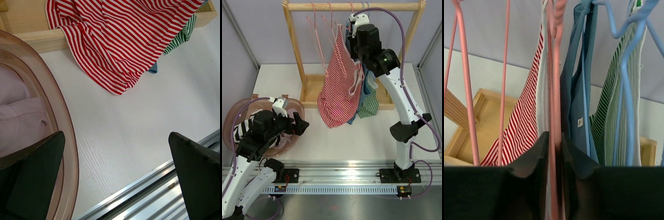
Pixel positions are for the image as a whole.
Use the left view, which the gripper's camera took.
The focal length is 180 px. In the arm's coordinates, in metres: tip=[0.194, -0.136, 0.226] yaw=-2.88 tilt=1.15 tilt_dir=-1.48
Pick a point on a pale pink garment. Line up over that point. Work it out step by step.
Pale pink garment: pixel (5, 114)
Spot straight below the gripper: (78, 148)
Offset right in the picture ~ -0.108 m
Offset up in the picture ~ 0.030 m
Picture right, in the arm's axes = (cos(yaw), sin(yaw)) = (cos(-2.88), sin(-2.88)) = (-0.966, -0.259)
Picture up, in the arm's axes = (-sin(yaw), cos(yaw)) = (0.259, -0.966)
Move = offset right * picture right + offset up * picture up = -0.108 * (-0.966, -0.259) + 0.030 * (0.259, -0.966) = (0.112, -0.001) m
Goal = tip + move = (0.194, -0.136) + (0.112, -0.001) = (0.306, -0.137) m
Distance to move = sqrt(0.112**2 + (-0.001)**2) = 0.112 m
Already lined up (within 0.02 m)? 0.112 >= 0.02, so no
